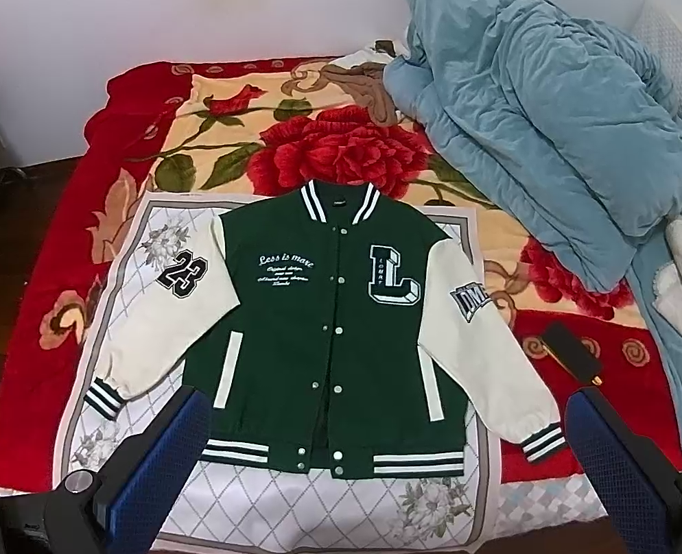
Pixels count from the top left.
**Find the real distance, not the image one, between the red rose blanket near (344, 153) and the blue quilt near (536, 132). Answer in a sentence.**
That's roughly 18.1 in.

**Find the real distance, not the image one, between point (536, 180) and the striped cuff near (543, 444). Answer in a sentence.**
That's roughly 21.3 in.

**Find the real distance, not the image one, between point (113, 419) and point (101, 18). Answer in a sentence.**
That's roughly 49.1 in.

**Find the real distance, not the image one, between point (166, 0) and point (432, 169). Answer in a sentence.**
That's roughly 39.6 in.

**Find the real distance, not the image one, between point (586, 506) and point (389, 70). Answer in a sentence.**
That's roughly 44.6 in.

